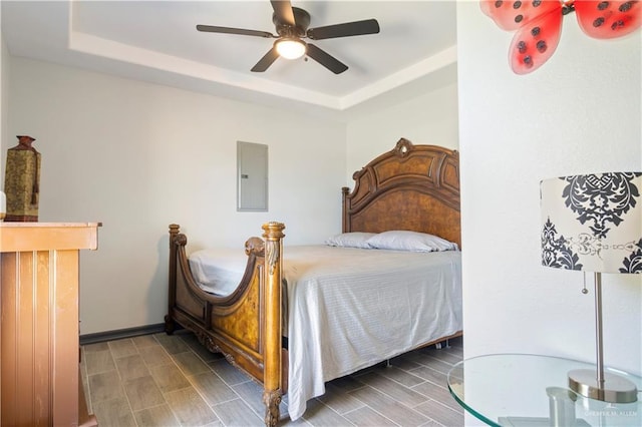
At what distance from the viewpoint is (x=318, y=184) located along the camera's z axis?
15.0 ft

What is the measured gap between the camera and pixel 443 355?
109 inches

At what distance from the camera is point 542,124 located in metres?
1.19

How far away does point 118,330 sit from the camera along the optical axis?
3.19m

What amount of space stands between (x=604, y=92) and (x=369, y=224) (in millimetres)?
3303

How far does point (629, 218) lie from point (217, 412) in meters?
2.01

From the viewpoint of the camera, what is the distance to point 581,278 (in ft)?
3.60

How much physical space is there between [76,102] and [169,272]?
1730mm

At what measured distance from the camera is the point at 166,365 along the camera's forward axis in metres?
2.56

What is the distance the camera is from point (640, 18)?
101 centimetres

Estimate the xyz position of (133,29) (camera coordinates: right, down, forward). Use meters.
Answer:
(-1.46, -1.44, 2.70)

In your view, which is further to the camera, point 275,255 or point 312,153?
point 312,153

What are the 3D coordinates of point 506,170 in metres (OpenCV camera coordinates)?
(0.68, -0.16, 1.28)

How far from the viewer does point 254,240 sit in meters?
2.04

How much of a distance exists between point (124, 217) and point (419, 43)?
3.07 meters

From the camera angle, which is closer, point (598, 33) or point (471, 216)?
point (598, 33)

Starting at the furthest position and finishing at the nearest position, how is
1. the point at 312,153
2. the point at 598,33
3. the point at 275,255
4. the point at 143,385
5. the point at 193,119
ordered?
the point at 312,153 > the point at 193,119 > the point at 143,385 > the point at 275,255 > the point at 598,33

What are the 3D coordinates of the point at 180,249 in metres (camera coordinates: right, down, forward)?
(-1.29, 0.33, 3.16)

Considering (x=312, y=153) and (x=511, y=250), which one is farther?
(x=312, y=153)

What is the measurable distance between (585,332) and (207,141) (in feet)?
11.5

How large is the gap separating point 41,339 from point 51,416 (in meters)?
0.28

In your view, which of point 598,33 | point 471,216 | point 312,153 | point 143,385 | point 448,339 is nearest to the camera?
point 598,33

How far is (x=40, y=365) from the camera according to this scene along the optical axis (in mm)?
1197
